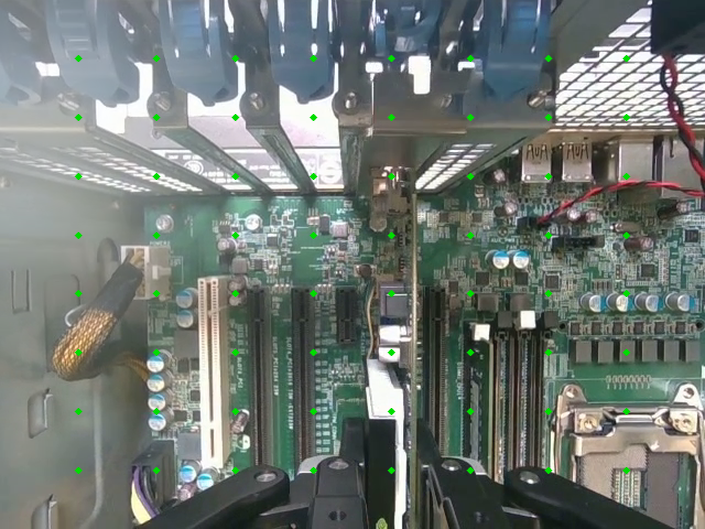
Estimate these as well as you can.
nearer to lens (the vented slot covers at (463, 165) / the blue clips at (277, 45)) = blue clips
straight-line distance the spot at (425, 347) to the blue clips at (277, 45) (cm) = 16
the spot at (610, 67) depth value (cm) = 11
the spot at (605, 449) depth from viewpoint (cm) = 20
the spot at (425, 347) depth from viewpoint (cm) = 21
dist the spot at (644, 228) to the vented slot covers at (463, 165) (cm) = 12
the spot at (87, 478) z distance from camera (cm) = 17
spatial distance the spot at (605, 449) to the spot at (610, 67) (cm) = 17
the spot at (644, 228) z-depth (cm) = 20
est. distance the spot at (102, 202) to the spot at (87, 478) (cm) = 11
